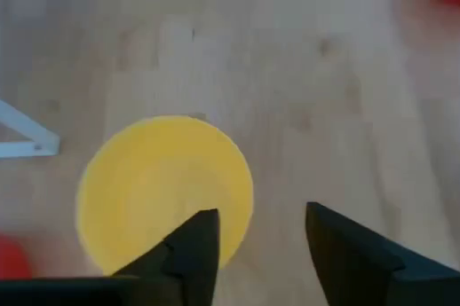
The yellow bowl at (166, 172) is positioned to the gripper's left.
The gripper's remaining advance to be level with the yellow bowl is 4.7 inches.
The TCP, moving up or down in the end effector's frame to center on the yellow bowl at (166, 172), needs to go 1.3 inches down.
